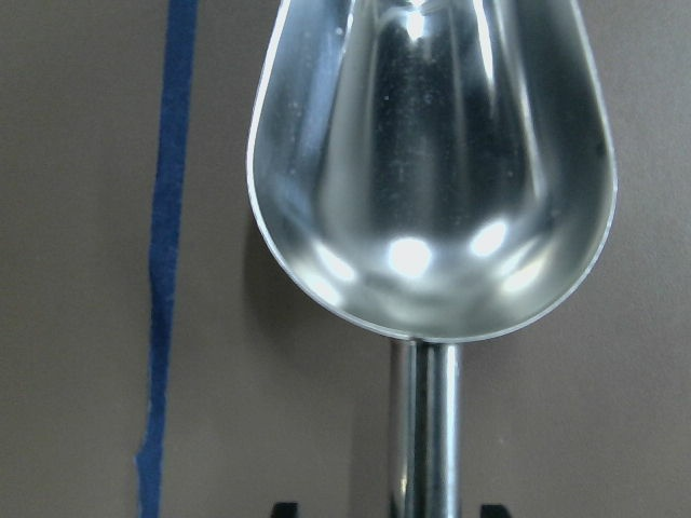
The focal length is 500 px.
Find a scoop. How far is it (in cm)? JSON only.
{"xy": [432, 162], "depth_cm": 14.2}
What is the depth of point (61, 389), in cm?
17.1
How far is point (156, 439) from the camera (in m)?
0.172
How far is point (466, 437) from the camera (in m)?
0.176
